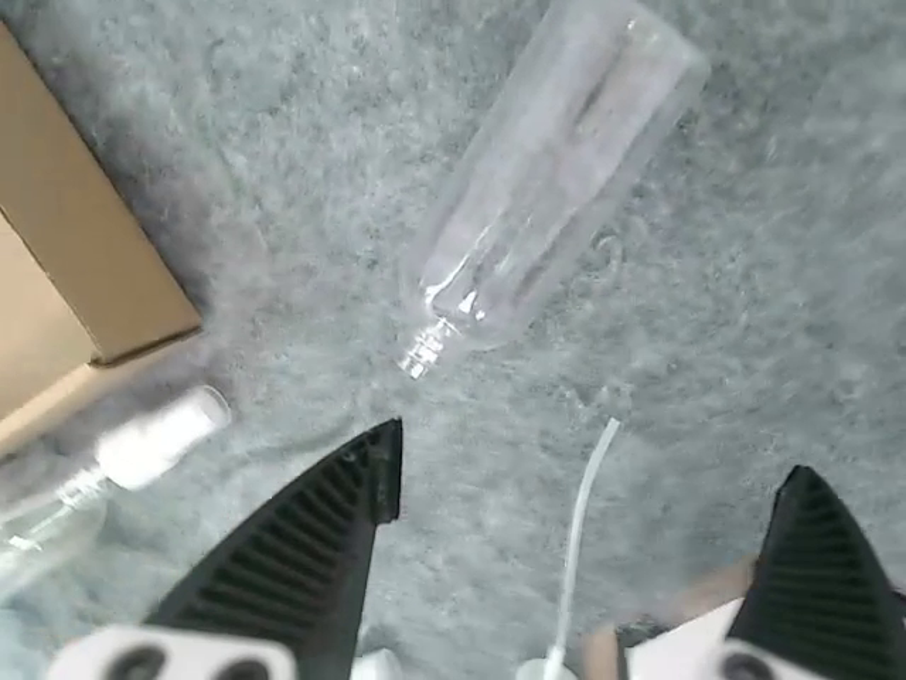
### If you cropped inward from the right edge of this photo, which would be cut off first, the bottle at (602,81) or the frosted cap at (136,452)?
The bottle

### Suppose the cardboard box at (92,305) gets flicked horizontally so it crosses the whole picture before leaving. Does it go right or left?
Right

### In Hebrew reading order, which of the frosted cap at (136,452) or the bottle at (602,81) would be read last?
The frosted cap

